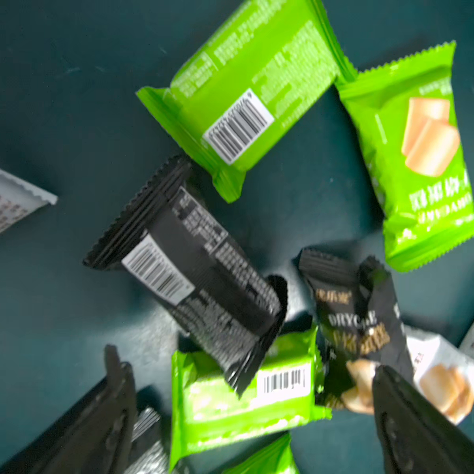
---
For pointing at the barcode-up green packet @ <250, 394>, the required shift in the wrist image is down.
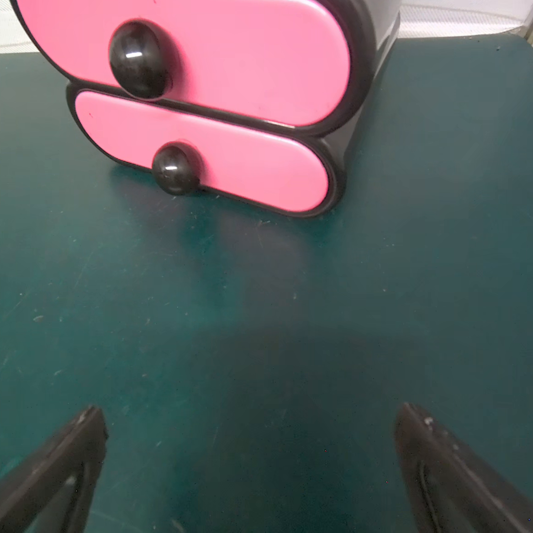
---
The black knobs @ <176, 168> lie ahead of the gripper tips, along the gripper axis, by 12 cm.
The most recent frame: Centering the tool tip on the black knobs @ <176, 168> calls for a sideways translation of 4 cm to the left.
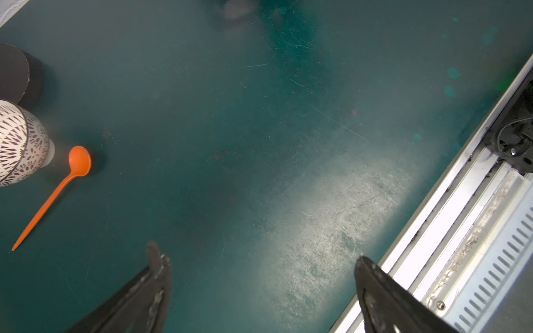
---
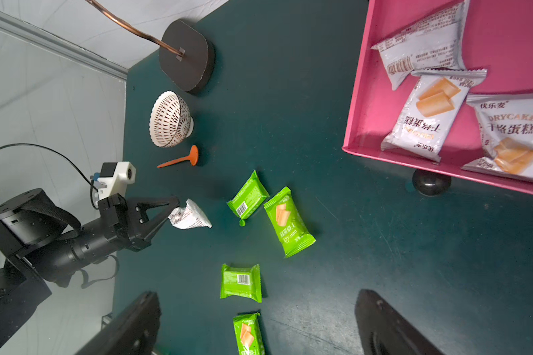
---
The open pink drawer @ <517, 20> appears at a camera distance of 18 cm.
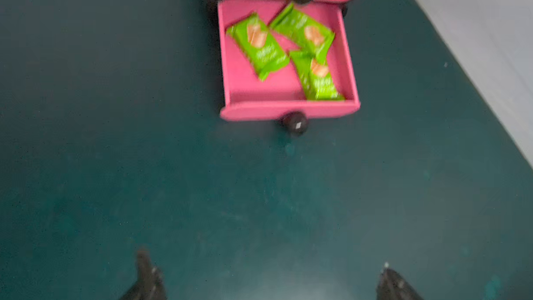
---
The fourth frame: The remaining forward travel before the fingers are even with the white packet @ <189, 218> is 25 cm.
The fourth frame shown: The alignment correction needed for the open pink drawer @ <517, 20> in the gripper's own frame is 22 cm to the right and 11 cm up.
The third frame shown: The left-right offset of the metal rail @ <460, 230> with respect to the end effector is 26 cm to the right.
